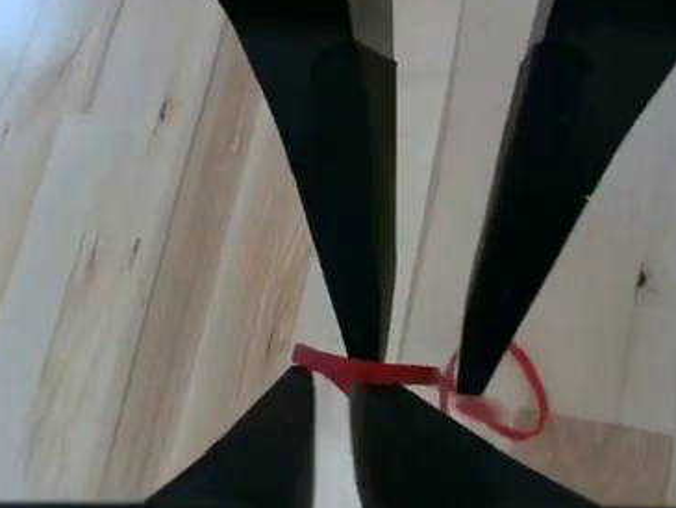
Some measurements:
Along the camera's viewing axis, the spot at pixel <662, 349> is eight inches out.
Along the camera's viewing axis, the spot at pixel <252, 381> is ten inches out.
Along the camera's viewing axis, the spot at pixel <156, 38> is thirteen inches out.
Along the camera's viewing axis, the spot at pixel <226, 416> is ten inches out.
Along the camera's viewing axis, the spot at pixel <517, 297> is three inches out.
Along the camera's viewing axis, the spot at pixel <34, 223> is thirteen inches out.
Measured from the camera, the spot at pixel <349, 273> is four inches away.
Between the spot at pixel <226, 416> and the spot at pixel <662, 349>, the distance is six inches.
